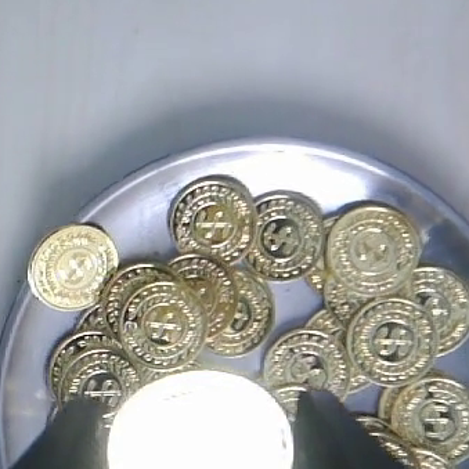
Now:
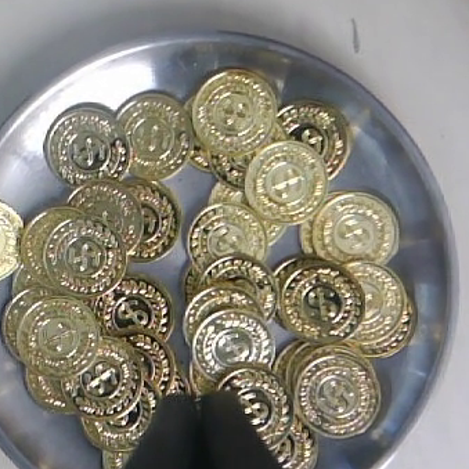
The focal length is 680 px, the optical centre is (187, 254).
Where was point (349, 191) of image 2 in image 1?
[450, 377]
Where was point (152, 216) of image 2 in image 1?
[245, 313]
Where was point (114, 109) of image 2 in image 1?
[254, 195]
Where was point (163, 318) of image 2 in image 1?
hidden
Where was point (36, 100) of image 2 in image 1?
[188, 156]
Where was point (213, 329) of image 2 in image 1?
hidden
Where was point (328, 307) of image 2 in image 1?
out of view
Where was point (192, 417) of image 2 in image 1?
on the gripper
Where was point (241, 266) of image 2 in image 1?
hidden
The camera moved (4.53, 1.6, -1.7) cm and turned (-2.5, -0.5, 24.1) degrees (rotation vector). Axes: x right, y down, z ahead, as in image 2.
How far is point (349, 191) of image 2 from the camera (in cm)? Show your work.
In image 1: (450, 377)
Lens distortion: small
Without the rotation = (450, 377) rotated by (2.5, 0.5, -24.1) degrees = (477, 229)
Disparity in x = 477 - 349 = 128 px
Pixels from centre = 477 - 187 = 290 px
Depth = (focal length * move right - pixels from centre * move ahead) / disparity = (680 * 4.53 - 290 * (-1.7)) / 128 = (3080.4 - (-493)) / 128 = 3573.4 / 128 = 27.9 cm
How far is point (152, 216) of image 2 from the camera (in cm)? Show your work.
In image 1: (245, 313)
Lens distortion: small
Without the rotation = (245, 313) rotated by (2.5, 0.5, -24.1) degrees = (264, 254)
Disparity in x = 264 - 152 = 112 px
Pixels from centre = 264 - 187 = 77 px
Depth = (focal length * move right - pixels from centre * move ahead) / disparity = (680 * 4.53 - 77 * (-1.7)) / 112 = (3080.4 - (-130.9)) / 112 = 3211.3 / 112 = 28.7 cm
